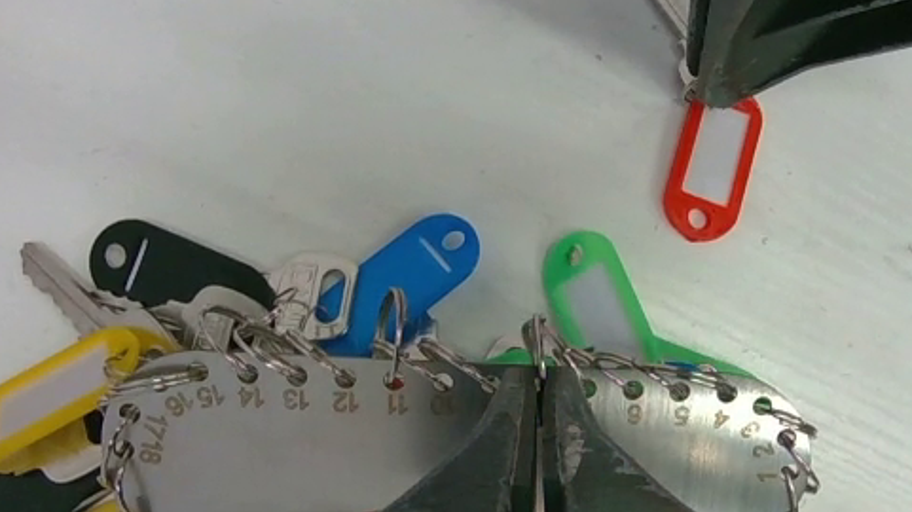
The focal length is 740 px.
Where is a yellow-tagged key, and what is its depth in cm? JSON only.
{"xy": [54, 393], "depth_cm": 16.7}
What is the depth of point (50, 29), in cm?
19.7
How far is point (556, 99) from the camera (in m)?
0.21
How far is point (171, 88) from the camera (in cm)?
19.8
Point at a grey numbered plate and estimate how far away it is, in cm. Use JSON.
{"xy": [268, 448], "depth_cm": 15.4}
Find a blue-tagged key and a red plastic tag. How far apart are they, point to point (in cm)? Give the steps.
Blue-tagged key: pixel (433, 255), depth ≈ 19.1 cm
Red plastic tag: pixel (727, 131), depth ≈ 21.5 cm
Offset across the image ≈ 8.9 cm
Depth offset = 21.5 - 19.1 = 2.4 cm
Distance = √(offset across the image² + depth offset²) = √(8.9² + 2.4²) = 9.2 cm
